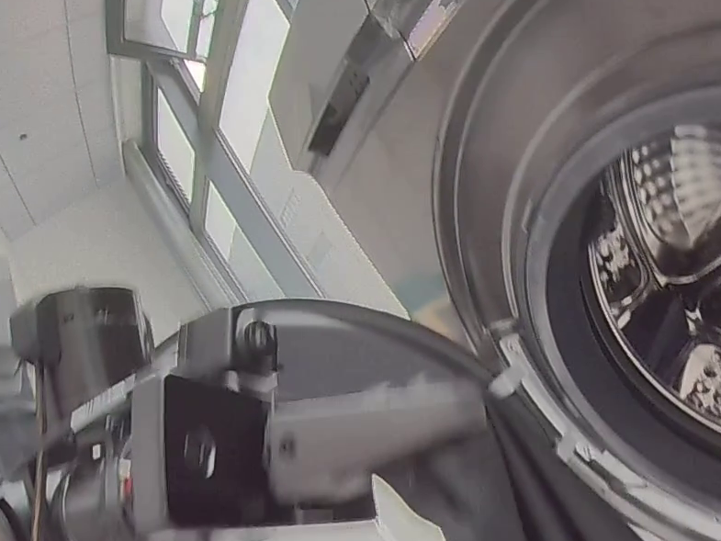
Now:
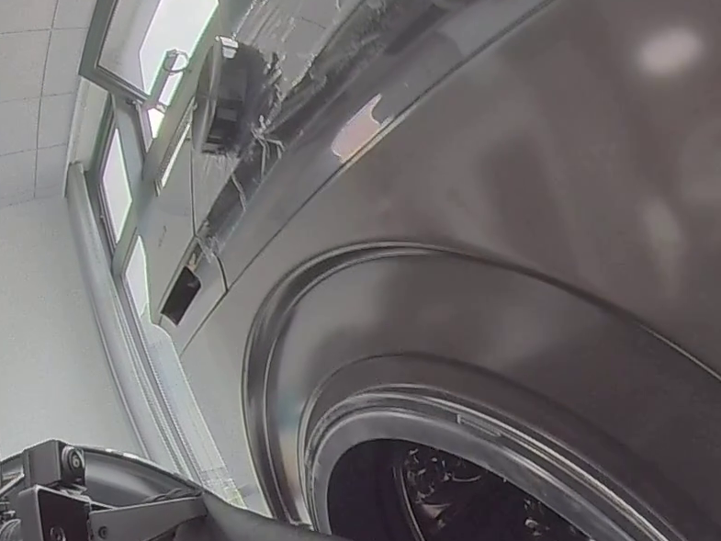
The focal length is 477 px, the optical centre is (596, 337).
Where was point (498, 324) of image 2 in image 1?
out of view
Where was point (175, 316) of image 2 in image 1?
[328, 144]
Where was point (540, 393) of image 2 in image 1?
out of view
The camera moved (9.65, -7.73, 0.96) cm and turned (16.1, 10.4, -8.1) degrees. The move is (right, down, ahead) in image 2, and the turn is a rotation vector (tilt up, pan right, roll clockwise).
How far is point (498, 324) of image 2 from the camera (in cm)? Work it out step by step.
Match in image 1: out of view, so can't triangulate
Depth ≈ 16.5 cm
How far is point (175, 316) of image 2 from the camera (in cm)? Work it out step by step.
Match in image 1: (328, 144)
Lens distortion: too large to triangulate
Depth ≈ 32.0 cm
